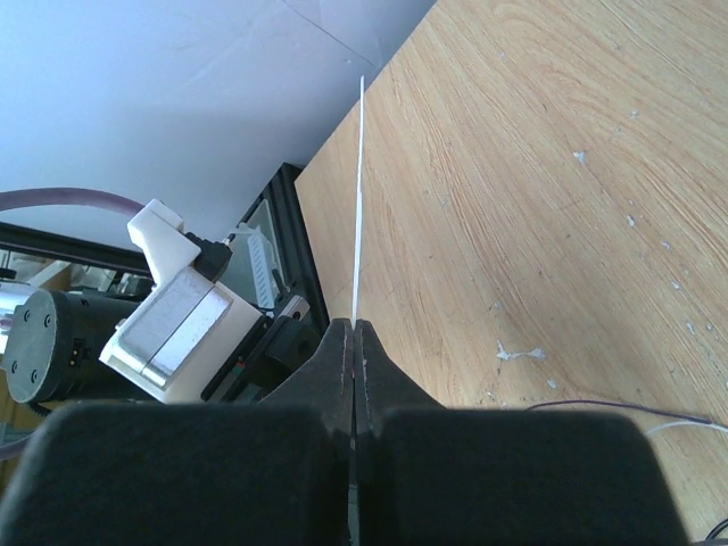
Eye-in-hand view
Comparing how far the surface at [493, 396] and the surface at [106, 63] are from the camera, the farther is the surface at [106, 63].
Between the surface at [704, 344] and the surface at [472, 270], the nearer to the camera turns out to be the surface at [704, 344].
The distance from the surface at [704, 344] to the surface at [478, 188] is 8 in.
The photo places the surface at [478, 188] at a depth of 16 in.
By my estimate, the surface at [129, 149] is 25 in from the camera.
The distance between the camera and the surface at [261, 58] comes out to 23 in.
